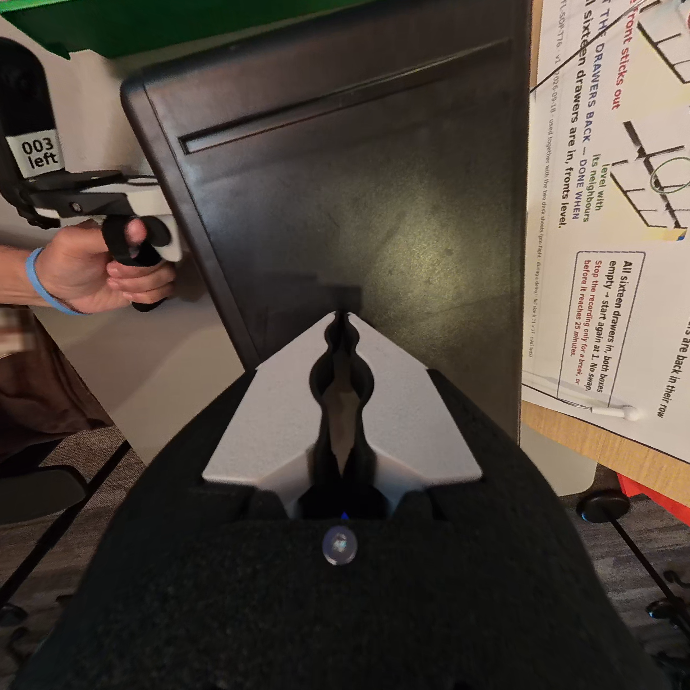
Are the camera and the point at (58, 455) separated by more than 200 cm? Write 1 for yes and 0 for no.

0

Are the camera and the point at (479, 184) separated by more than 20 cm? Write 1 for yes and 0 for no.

0

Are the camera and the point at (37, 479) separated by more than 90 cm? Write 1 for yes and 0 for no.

0

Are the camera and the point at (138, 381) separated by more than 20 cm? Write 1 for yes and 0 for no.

1

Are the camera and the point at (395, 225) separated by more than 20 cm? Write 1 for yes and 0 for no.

0

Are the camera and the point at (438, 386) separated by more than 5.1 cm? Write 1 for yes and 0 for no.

1

